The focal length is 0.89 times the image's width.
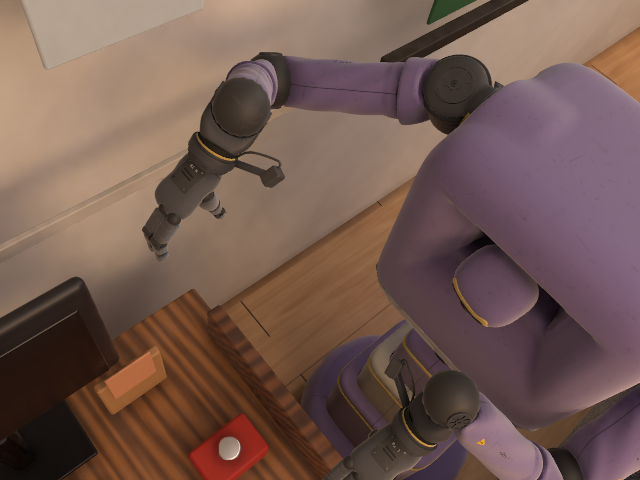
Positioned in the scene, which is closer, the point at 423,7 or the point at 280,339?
the point at 423,7

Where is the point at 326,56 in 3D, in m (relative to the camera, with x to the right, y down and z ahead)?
(0.016, -0.448, 1.404)

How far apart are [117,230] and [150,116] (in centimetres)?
33.7

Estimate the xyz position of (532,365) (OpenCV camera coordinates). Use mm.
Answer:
(322, 190, 870)

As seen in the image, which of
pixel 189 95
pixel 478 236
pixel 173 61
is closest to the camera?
pixel 478 236

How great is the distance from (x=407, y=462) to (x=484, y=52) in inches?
67.56

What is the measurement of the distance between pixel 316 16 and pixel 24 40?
2.068 feet

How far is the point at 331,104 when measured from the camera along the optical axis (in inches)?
36.57

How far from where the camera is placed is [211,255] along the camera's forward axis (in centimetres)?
179.1

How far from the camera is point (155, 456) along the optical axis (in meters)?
1.143

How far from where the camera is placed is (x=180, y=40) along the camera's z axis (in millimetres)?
1043

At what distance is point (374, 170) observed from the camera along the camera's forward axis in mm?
2209

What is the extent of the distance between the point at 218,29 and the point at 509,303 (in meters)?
0.728

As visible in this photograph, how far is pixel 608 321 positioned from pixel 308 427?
0.607m

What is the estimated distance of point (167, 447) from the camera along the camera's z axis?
1.155m

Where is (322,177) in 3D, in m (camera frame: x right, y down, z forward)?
(0.008, -0.209, 1.925)

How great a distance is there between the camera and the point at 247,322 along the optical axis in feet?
7.031

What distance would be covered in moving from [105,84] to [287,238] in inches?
46.34

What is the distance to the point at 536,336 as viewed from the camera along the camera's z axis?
855 millimetres

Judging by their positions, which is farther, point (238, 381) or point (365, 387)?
point (365, 387)

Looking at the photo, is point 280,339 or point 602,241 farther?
point 280,339

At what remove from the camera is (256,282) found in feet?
7.322

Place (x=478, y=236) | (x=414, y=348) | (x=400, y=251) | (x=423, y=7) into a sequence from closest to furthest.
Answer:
(x=478, y=236)
(x=400, y=251)
(x=414, y=348)
(x=423, y=7)
